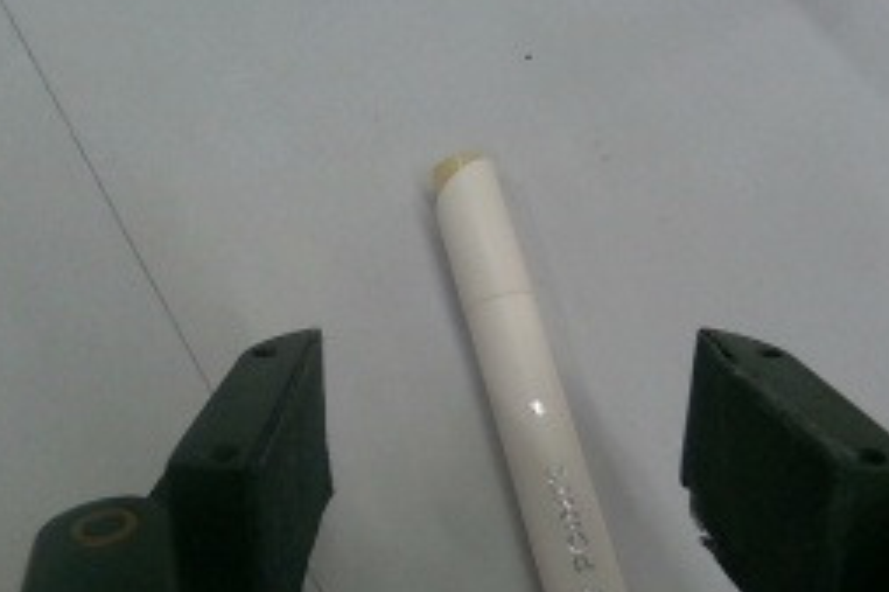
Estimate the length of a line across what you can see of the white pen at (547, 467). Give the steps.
True span: about 1.2 cm
Endpoints: (511, 479), (581, 457)
Apparent span = sqrt((581 - 511)^2 + (479 - 457)^2) = 73 px
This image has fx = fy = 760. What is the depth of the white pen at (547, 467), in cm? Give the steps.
Depth = focal length * true span / apparent span = 760 * 1.2 / 73 = 12.5 cm
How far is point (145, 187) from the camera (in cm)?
14.8
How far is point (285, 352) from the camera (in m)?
0.10
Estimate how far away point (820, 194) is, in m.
0.15
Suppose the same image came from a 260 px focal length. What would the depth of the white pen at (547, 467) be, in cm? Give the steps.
Depth = focal length * true span / apparent span = 260 * 1.2 / 73 = 4.3 cm
